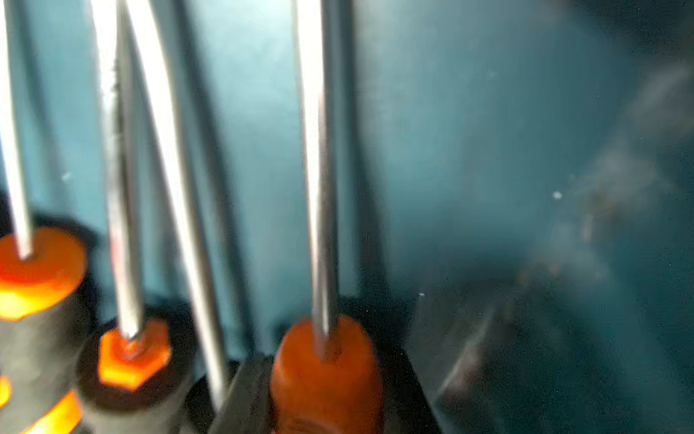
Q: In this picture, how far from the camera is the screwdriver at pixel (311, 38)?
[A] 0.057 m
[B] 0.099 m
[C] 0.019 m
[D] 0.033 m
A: A
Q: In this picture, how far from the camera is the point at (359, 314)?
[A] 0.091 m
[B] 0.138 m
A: A
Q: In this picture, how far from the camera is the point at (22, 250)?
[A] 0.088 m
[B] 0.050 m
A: A
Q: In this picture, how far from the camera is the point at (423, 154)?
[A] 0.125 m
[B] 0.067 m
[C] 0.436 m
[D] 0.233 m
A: B
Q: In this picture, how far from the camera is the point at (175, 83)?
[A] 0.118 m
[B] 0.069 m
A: B
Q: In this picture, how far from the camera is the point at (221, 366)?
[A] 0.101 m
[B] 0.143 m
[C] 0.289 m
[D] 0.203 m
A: A
